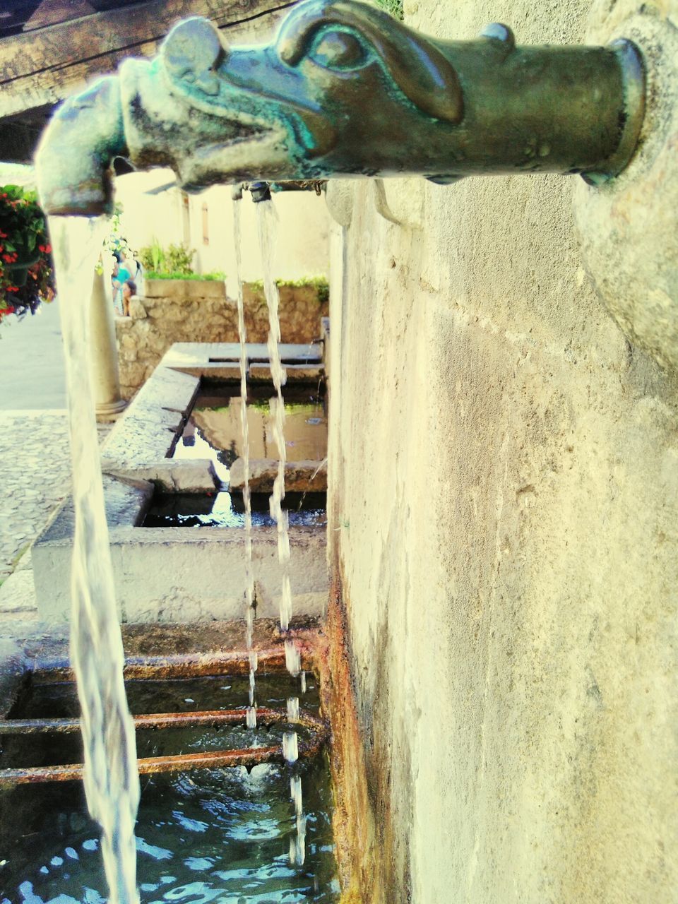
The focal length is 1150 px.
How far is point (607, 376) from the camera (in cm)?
156.1
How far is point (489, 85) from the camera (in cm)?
147.8
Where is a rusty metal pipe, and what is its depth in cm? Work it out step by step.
Location: (192, 664)
Endpoints: (32, 677), (311, 655)
Size in pixels = √((311 - 32)² + (677 - 655)²) = 280 px
Actual size ≈ 76.1 cm
Distance = focal length · actual size / size in pixels = 1150 · 76.1 / 280 = 312.6 cm
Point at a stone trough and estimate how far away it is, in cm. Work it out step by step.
Location: (184, 552)
Endpoints: (149, 620), (233, 344)
Size in pixels = √((233 - 149)² + (620 - 344)²) = 288 px
Actual size ≈ 85.4 cm
Distance = focal length · actual size / size in pixels = 1150 · 85.4 / 288 = 341.0 cm
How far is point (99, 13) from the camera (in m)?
2.747
